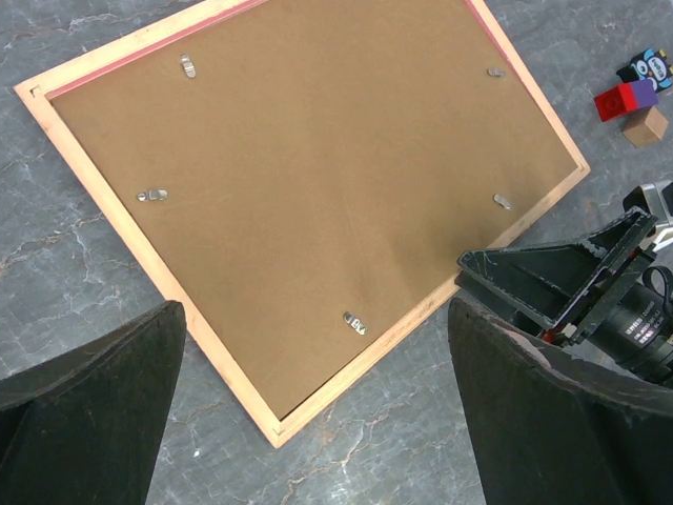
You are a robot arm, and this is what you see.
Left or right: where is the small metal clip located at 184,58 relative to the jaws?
left
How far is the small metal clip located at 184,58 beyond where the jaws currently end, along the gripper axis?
286 mm
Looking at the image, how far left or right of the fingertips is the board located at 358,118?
39 mm to the right
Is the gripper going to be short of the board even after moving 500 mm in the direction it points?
no
